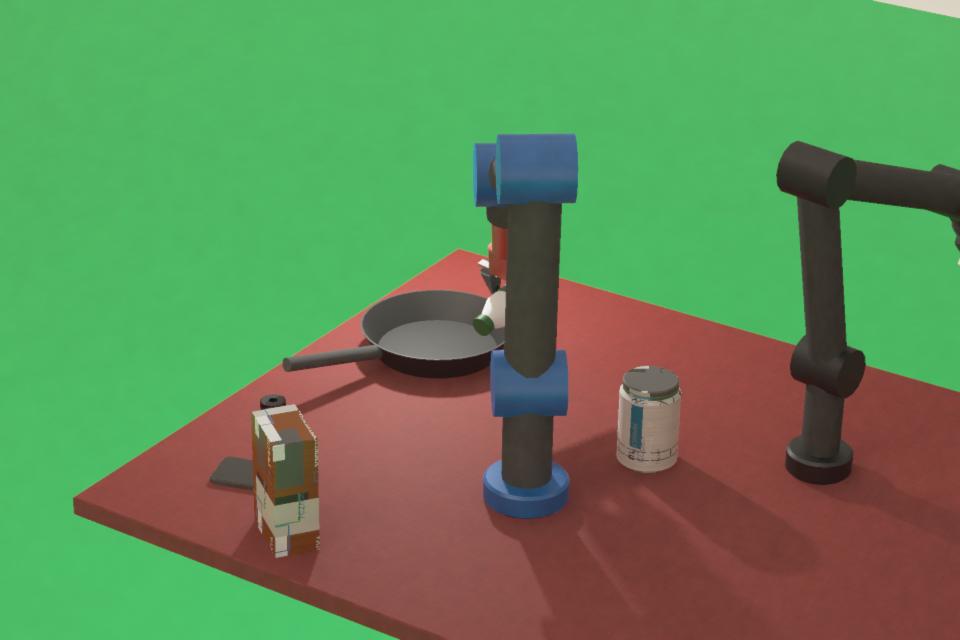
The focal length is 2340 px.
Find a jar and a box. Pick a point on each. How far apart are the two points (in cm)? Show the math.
Jar: at (648, 419), depth: about 327.4 cm
Box: at (285, 480), depth: about 305.9 cm
Offset across the image: about 49.5 cm
Depth offset = 327.4 - 305.9 = 21.5 cm
Distance = sqrt(offset across the image^2 + depth offset^2) = sqrt(49.5^2 + 21.5^2) = 54.0 cm
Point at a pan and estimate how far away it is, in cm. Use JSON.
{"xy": [418, 336], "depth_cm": 367.7}
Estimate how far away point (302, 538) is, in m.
3.11
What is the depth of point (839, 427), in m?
3.29
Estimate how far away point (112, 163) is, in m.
6.50
